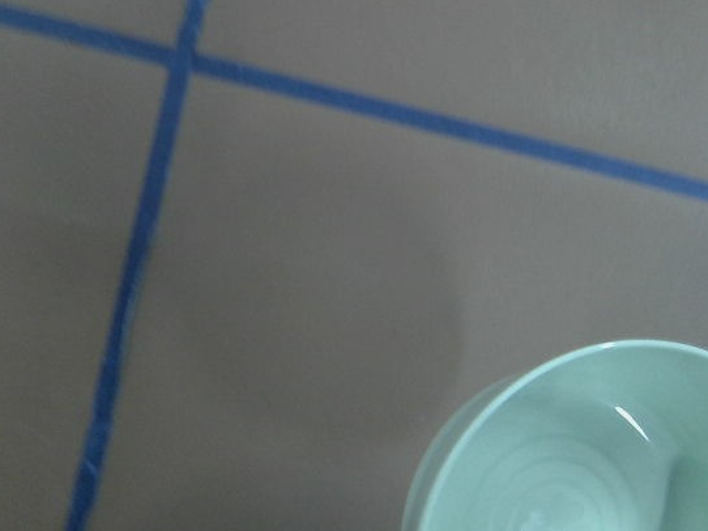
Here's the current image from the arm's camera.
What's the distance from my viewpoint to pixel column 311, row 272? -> 277 millimeters
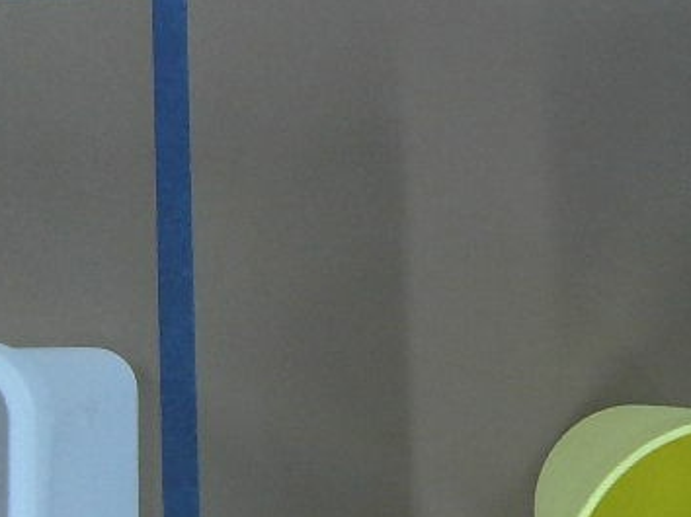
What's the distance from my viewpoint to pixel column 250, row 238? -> 265 millimeters
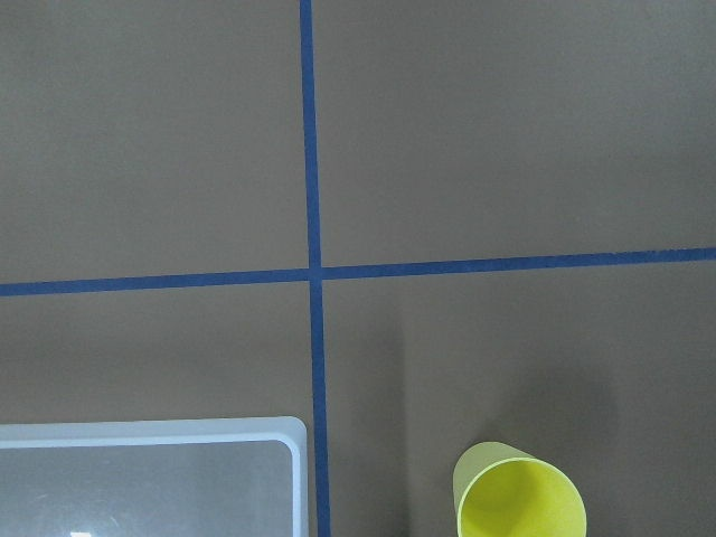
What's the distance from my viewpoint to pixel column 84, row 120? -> 425 millimeters
